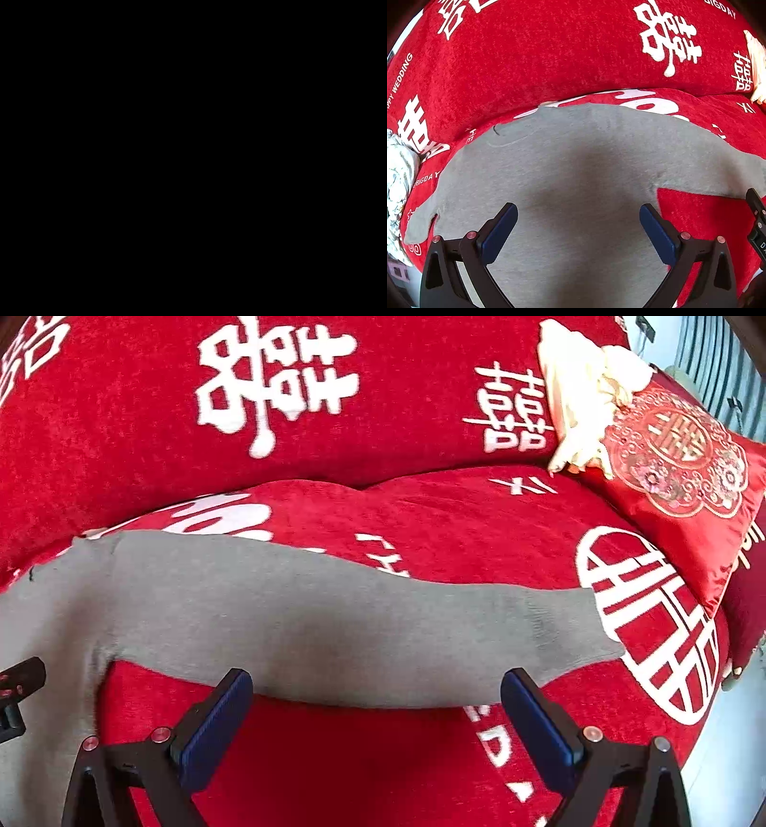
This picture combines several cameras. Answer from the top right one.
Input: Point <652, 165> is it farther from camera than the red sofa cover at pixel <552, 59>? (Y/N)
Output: N
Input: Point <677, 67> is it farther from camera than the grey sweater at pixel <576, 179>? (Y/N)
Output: Y
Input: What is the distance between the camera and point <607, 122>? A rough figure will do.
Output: About 0.23 m.
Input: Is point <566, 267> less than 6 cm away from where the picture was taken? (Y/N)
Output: N
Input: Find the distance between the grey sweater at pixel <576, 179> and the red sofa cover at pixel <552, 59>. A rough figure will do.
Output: approx 0.21 m
